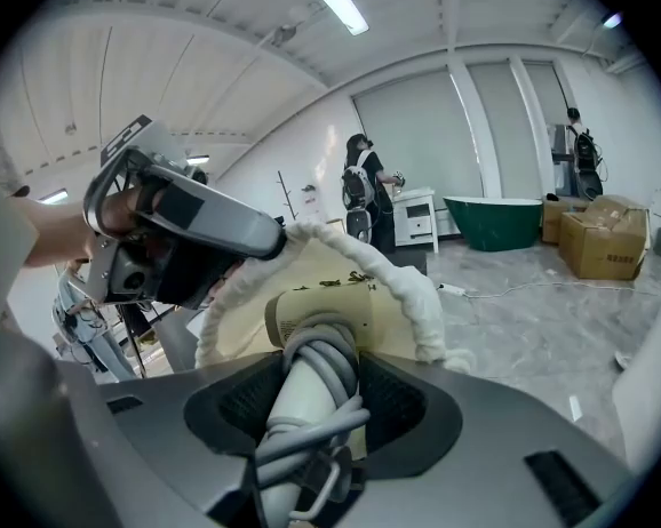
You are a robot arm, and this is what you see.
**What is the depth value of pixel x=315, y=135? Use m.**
2.67

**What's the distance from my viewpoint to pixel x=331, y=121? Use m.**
2.47

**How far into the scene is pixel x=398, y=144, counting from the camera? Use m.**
2.30

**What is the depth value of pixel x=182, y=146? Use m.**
2.04

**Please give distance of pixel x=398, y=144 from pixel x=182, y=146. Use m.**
3.54

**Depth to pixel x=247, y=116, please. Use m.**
2.32

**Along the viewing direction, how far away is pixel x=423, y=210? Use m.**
2.01

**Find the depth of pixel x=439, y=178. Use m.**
2.25

